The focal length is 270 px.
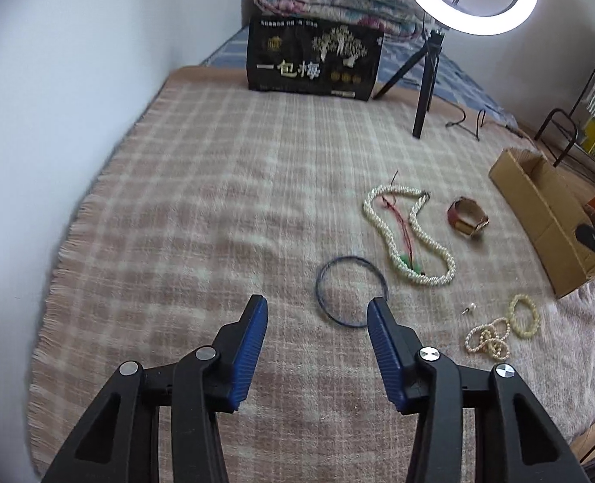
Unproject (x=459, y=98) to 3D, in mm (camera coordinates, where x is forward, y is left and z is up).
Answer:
(605, -479, 428)

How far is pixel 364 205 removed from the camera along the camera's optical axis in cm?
29.5

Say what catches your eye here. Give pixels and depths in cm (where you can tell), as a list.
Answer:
- checked blanket [193, 205]: 26.7 cm
- white bead necklace [433, 245]
- black printed bag [312, 60]: 38.6 cm
- thin dark bangle [351, 292]

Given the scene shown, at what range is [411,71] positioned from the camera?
67.1cm

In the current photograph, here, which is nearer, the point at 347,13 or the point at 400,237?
the point at 400,237

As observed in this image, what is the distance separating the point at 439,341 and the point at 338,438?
129mm

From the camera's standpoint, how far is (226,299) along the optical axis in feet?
0.728

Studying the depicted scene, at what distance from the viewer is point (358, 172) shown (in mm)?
325

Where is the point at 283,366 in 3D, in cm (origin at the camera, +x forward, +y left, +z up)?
(19.7, 1.2, -9.9)

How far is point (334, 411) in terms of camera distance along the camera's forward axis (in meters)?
0.180

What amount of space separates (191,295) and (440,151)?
421 millimetres

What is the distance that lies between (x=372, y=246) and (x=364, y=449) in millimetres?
196

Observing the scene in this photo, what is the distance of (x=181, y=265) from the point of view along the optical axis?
9.19 inches

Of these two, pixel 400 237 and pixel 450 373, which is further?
pixel 400 237

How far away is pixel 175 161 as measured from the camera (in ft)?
0.999

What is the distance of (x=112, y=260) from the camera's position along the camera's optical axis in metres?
0.225

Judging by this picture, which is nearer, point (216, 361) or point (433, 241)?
point (216, 361)

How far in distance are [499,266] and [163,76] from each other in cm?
65.6
